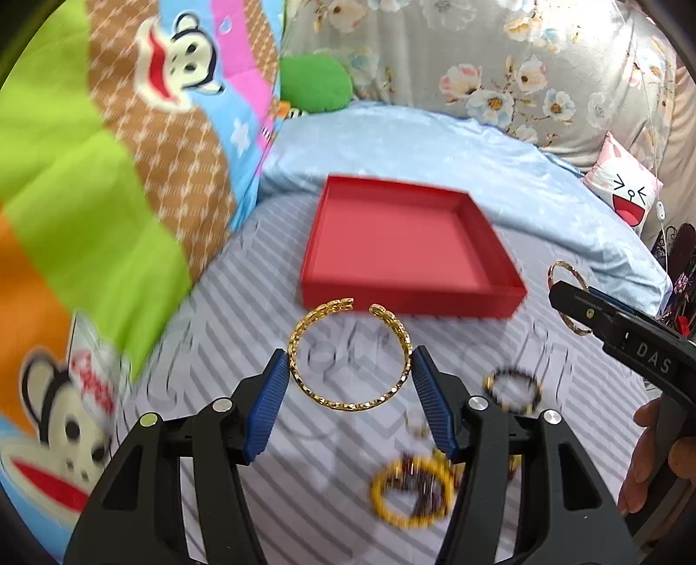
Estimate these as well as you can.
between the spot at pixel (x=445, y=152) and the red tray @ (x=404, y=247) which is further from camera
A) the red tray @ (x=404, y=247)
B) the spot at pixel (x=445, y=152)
B
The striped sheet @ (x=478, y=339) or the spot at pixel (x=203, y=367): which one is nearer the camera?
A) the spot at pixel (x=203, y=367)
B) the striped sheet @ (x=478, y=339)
A
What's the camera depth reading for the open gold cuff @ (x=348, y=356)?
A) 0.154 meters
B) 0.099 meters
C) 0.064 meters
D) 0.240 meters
D
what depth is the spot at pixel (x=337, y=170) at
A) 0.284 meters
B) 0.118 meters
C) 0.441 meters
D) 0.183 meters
C
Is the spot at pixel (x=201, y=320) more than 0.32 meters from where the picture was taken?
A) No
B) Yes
A
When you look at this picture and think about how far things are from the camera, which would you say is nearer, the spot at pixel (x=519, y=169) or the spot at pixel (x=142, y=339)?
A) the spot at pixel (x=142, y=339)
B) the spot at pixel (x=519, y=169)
A
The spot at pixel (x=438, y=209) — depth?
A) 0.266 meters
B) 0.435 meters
B
